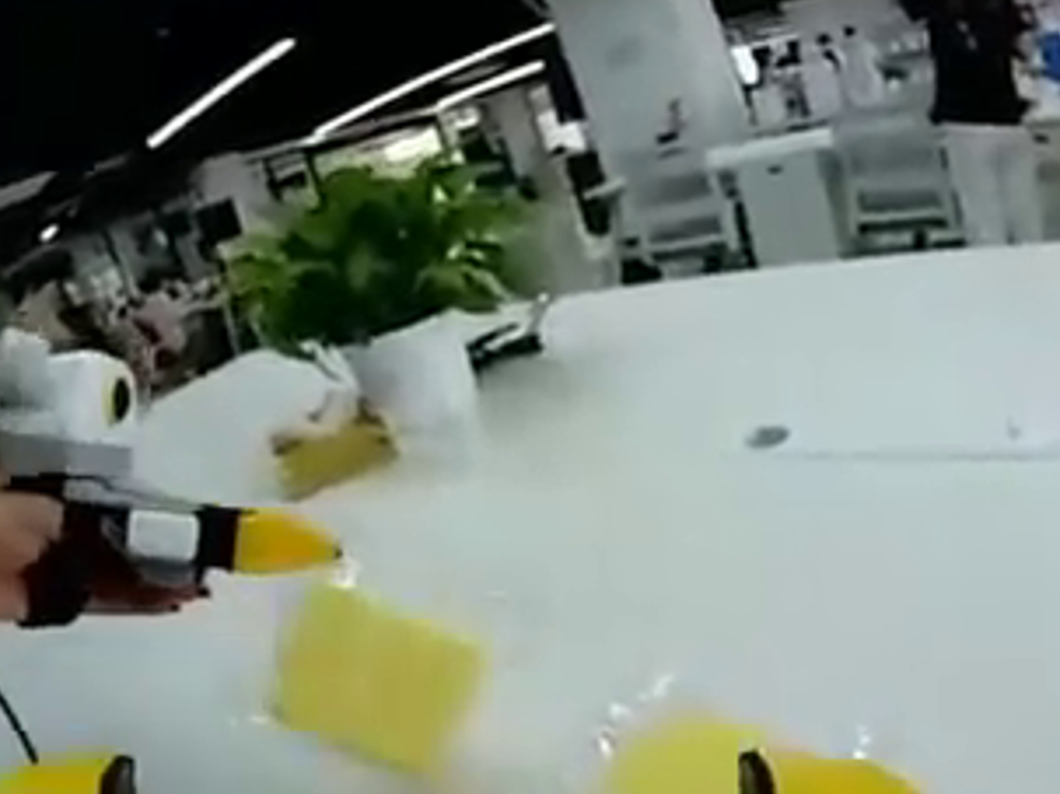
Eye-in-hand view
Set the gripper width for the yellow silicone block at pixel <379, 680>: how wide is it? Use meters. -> 0.090
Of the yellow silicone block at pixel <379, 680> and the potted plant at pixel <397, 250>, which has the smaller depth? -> yellow silicone block
